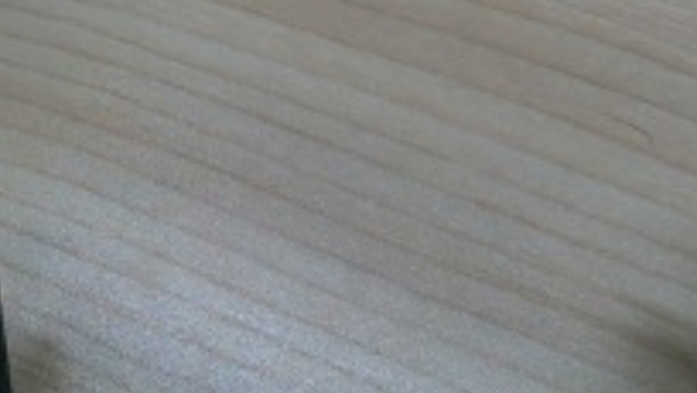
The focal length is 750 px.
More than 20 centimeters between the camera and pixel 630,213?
No
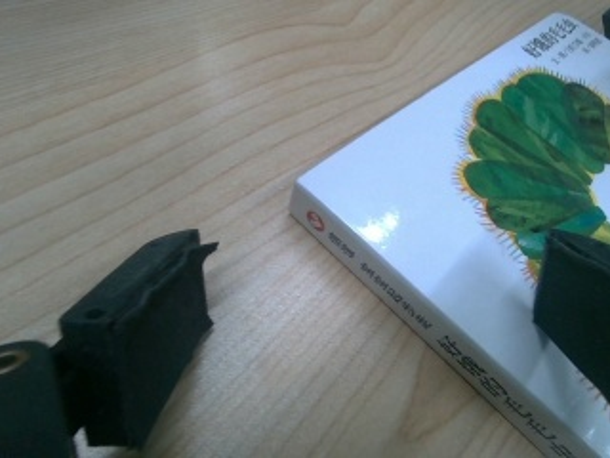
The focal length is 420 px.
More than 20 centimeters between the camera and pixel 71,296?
No
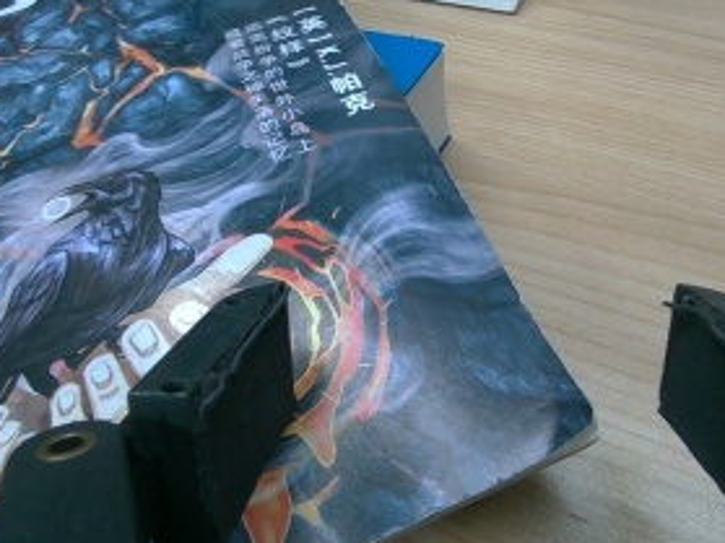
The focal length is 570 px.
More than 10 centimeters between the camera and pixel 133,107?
Yes
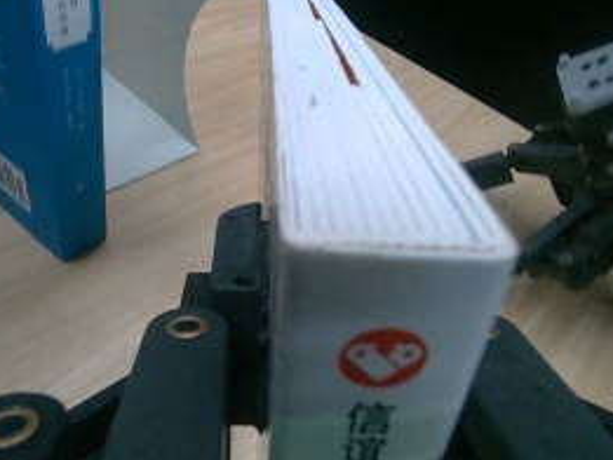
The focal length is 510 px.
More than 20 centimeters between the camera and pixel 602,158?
Yes
